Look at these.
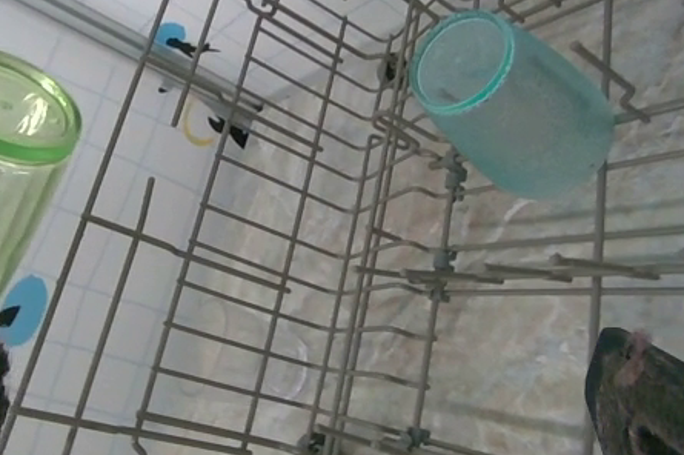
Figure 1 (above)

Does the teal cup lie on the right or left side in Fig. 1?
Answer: right
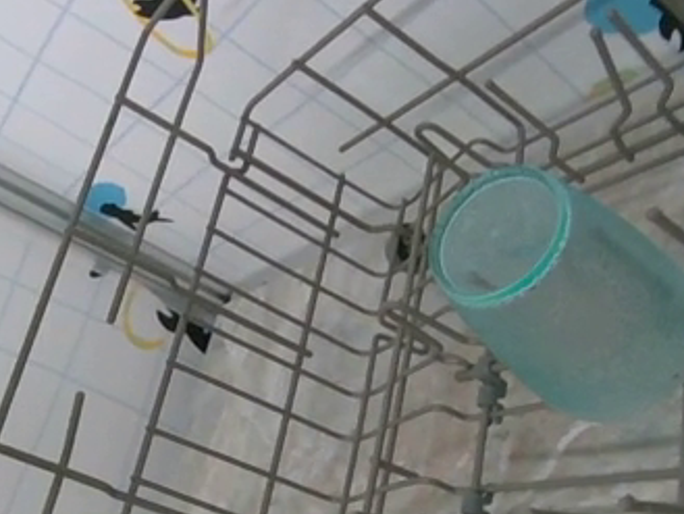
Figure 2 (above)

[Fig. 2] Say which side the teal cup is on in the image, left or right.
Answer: right
